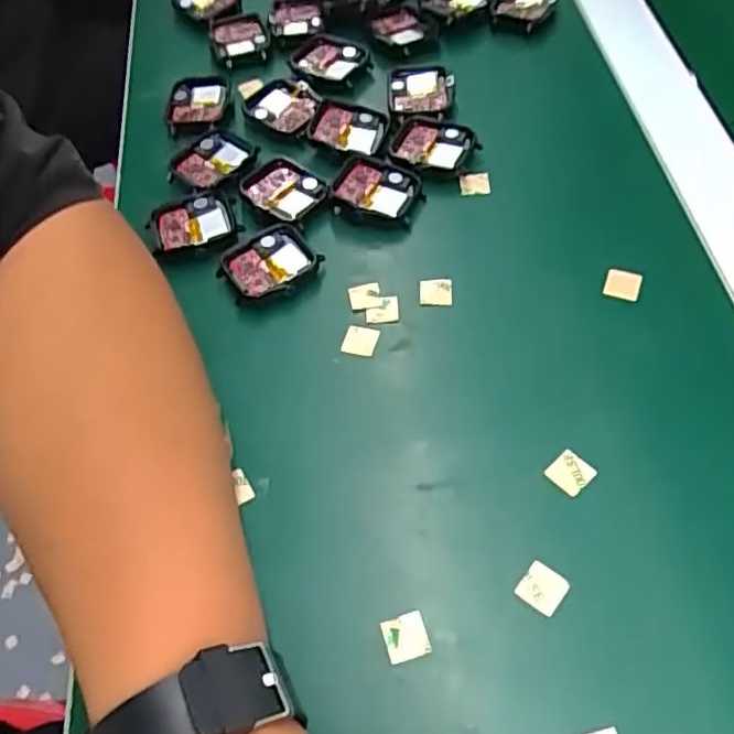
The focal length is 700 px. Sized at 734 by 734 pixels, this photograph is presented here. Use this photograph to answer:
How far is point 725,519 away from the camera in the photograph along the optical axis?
27.6 centimetres

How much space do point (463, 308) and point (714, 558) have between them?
15.1cm

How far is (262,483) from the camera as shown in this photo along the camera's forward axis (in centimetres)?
29.6

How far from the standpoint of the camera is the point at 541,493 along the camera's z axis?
28.5 cm

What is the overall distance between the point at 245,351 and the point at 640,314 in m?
0.188

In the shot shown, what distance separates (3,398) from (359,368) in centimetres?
14.7

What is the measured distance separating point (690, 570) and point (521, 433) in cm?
8.3

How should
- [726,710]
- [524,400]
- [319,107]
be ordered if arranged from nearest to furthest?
[726,710] → [524,400] → [319,107]

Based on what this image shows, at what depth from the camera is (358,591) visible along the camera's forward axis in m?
0.268

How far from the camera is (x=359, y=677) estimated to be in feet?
0.829

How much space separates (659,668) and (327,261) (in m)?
0.230

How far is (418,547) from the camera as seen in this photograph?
27.5 centimetres

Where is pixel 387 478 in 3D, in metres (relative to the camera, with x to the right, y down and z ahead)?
(0.008, 0.047, 0.292)

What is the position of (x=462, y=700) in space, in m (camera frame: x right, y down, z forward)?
(0.033, 0.116, 0.244)

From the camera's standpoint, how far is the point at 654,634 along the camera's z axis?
0.831ft

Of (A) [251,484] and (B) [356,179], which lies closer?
(A) [251,484]

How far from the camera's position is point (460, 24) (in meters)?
0.446

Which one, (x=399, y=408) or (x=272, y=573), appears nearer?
(x=272, y=573)

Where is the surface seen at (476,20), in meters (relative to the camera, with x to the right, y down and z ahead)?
(0.071, -0.225, 0.454)

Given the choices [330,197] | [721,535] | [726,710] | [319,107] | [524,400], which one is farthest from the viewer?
[319,107]

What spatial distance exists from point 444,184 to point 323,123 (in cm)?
7.7

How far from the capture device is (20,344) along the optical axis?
254 millimetres

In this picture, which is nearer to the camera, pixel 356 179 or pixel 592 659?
pixel 592 659
